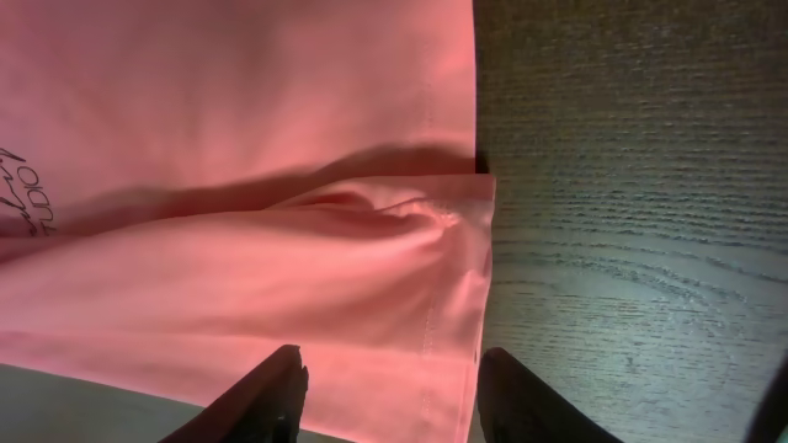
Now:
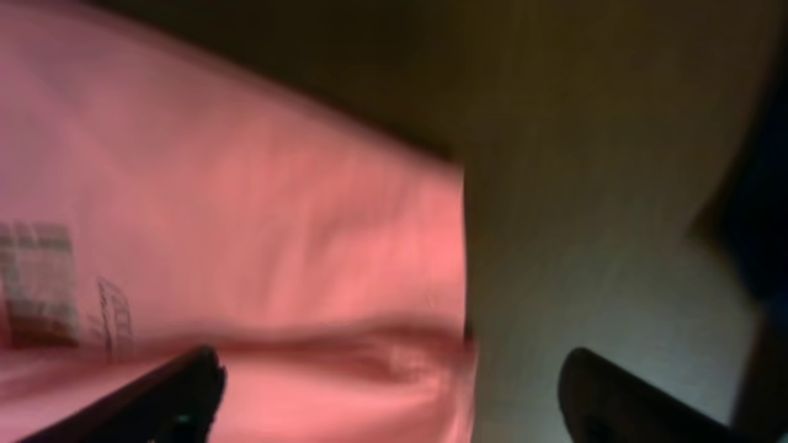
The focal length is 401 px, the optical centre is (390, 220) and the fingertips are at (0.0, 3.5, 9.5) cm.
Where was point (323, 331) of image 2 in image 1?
[280, 184]
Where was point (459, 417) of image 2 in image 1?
[471, 275]
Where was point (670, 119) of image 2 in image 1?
out of view
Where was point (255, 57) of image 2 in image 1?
out of view
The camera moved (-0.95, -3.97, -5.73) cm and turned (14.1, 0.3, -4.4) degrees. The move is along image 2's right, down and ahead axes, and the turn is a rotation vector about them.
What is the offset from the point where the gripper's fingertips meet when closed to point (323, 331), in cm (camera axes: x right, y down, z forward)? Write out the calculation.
Same point in image 1: (280, 184)
Lens distortion: small
Corrected for the turn = (280, 184) rotated by (-14.1, -0.3, 4.4) degrees = (276, 275)
Disparity in y = 275 - 331 = -56 px
Pixels from centre = 275 - 220 = 55 px
Depth = (focal length · move down - pixels from centre · move ahead) / disparity = (401 · (-3.97) - 55 · (-5.73)) / (-56) = (-1591.97 - (-315.15)) / (-56) = -1276.82 / (-56) = 22.8 cm
Right of the camera = (x - centre x) · depth / focal length = (323 - 390) · 22.8 / 401 = -3.8 cm
Down from the camera = (y - centre y) · depth / focal length = (331 - 220) · 22.8 / 401 = 6.3 cm
Offset = (right, down, depth) - fingertips = (-3.8, 6.3, 22.8) - (0.0, 3.5, 9.5) = (-3.8, 2.8, 13.3) cm
Between the fingers? no
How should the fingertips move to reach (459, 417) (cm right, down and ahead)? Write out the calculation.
Same point in image 1: (471, 275)
Lens distortion: small, but the point shifts too little to triangulate reliably
Estimated depth ≈ 21.1 cm
Right of the camera ≈ 3.7 cm
Down from the camera ≈ 10.5 cm
Offset = (right, down, depth) - fingertips = (3.7, 10.5, 21.1) - (0.0, 3.5, 9.5) = (3.7, 7.0, 11.6) cm
Between the fingers? no
